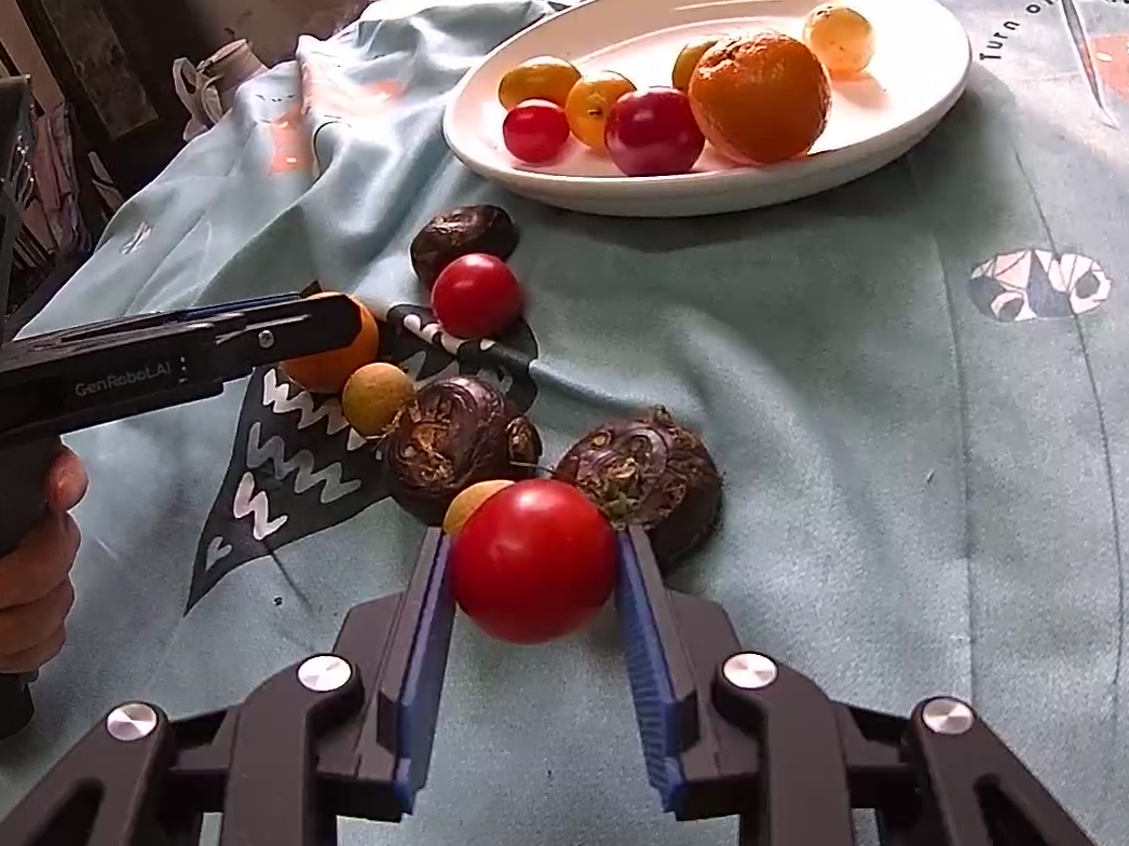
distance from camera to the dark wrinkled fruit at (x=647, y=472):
15.3 cm
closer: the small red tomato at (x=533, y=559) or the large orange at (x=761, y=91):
The small red tomato
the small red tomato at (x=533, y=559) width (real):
2.9 cm
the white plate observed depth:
36.2 cm
